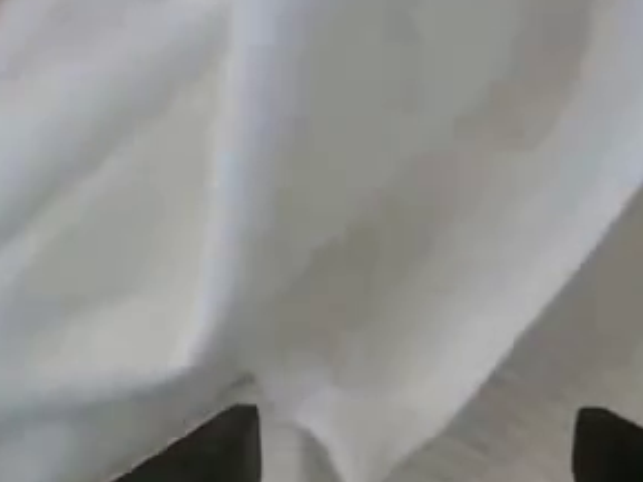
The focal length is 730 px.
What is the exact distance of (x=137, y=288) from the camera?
19.1 centimetres

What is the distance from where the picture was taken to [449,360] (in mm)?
190

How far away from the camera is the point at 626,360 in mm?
191

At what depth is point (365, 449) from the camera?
18.6 centimetres

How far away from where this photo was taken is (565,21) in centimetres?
20.0

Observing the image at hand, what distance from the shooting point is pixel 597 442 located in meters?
0.093

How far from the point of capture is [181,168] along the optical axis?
19.6 centimetres

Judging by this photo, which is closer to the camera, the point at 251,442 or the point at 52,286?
the point at 251,442

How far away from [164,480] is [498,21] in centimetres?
16.3

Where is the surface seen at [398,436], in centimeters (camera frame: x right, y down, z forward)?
(2.0, 5.2, 18.6)

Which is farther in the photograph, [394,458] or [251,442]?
[394,458]

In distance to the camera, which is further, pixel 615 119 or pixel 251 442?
pixel 615 119

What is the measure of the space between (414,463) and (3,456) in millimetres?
108

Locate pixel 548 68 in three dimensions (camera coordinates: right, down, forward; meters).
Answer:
(0.062, -0.047, 0.199)

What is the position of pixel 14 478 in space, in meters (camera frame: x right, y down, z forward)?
(-0.080, 0.062, 0.187)

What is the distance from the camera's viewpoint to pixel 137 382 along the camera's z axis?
186 mm

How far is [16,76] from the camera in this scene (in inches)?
7.89

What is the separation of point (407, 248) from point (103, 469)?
100mm

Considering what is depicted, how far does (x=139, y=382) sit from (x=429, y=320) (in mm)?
78

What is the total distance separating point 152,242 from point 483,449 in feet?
0.341

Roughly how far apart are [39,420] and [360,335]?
86mm
